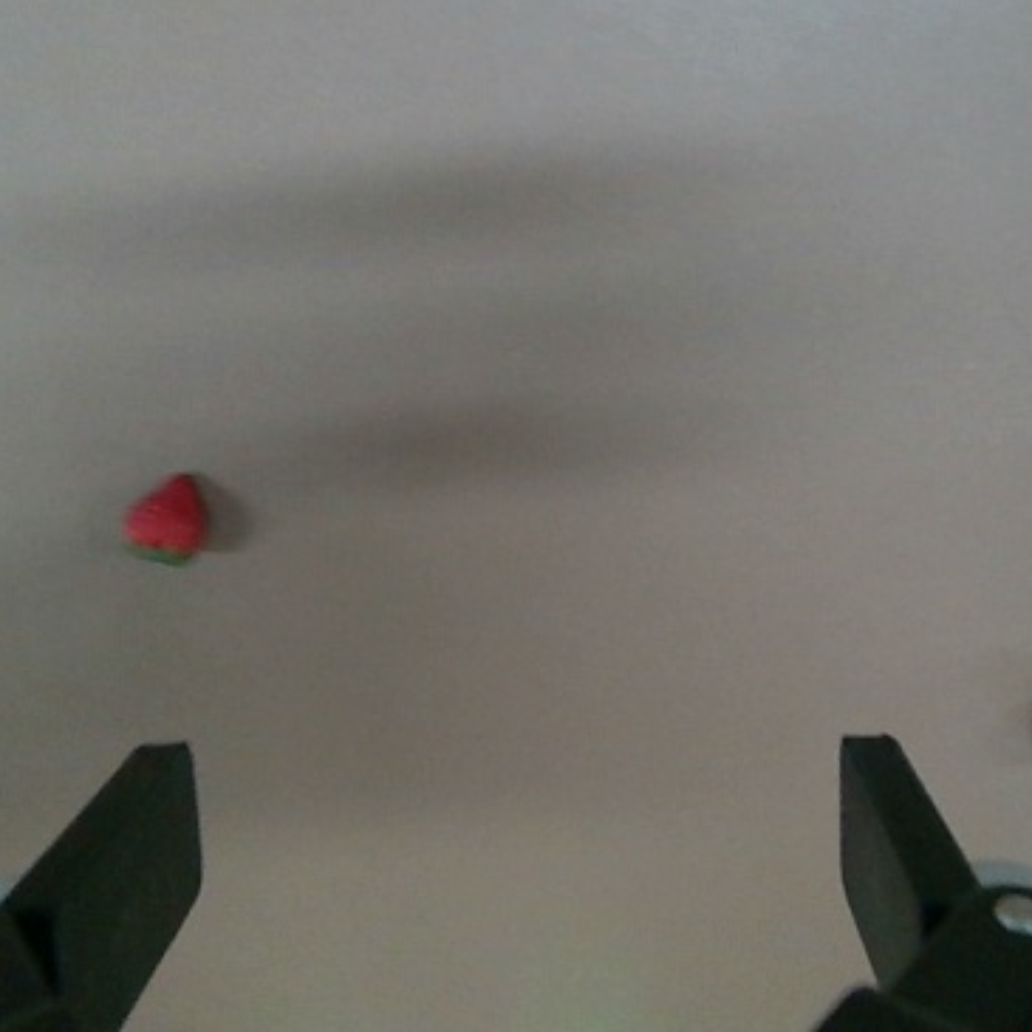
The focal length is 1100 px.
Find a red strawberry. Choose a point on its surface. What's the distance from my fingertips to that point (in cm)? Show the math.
Where the fingertips would meet: pixel (520, 756), depth ≈ 16.4 cm
Red strawberry: pixel (168, 524), depth ≈ 45.6 cm
Ahead = object depth - fingertip depth = 45.6 - 16.4 = 29.2 cm
Right of the fingertips ≈ -16.6 cm
Down from the fingertips ≈ 1.0 cm
Total distance = √(ahead² + right² + down²) = √(29.2² + (-16.6)² + 1.0²) = 33.6 cm
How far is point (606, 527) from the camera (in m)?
0.477
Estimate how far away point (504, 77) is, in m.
0.423
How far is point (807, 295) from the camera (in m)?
0.445
